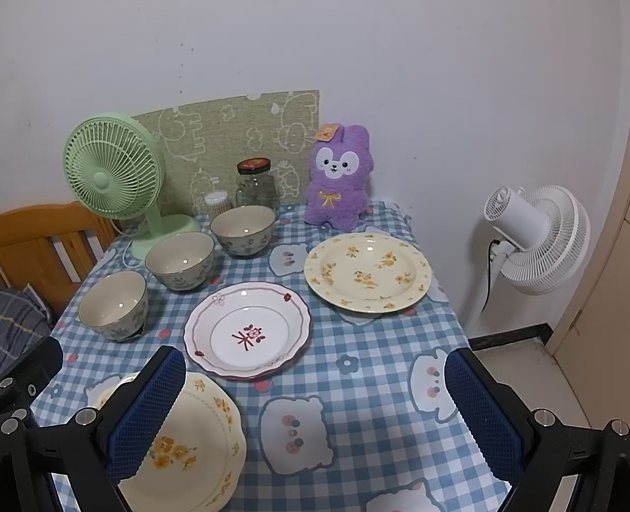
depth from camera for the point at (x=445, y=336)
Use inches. The point at (x=445, y=336) sits about 16.3 inches away.
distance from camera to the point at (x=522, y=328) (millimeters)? Somewhere near 1165 millimeters.
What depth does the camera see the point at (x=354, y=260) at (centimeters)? It's roughly 56.2 centimeters from the lens.
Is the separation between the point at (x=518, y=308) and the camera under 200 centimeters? Yes.
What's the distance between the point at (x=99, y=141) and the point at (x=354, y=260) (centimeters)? It's about 50.0 centimeters.
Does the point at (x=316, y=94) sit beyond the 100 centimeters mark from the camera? No.
